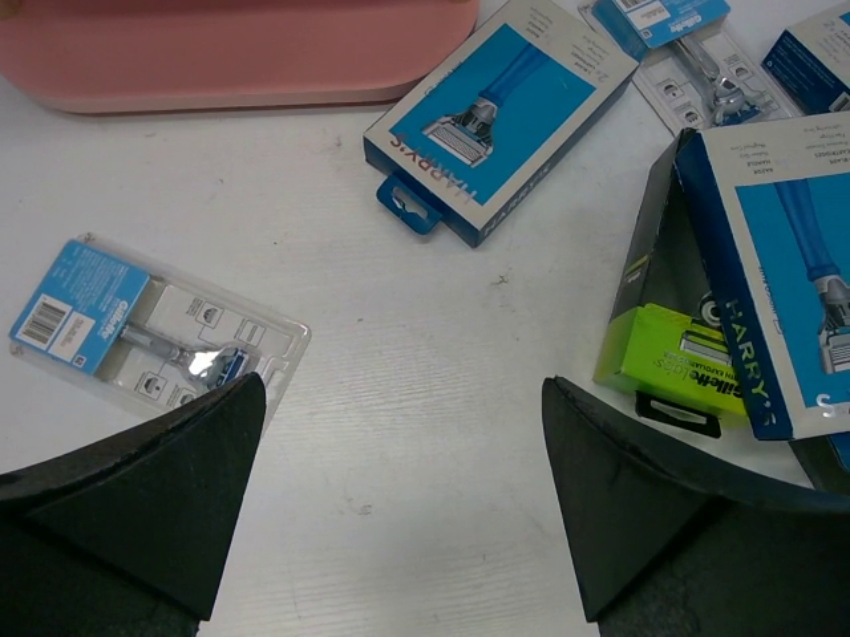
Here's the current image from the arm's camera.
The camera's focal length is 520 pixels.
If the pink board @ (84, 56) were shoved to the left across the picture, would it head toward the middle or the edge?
the edge
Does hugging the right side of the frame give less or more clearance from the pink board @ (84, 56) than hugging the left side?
more
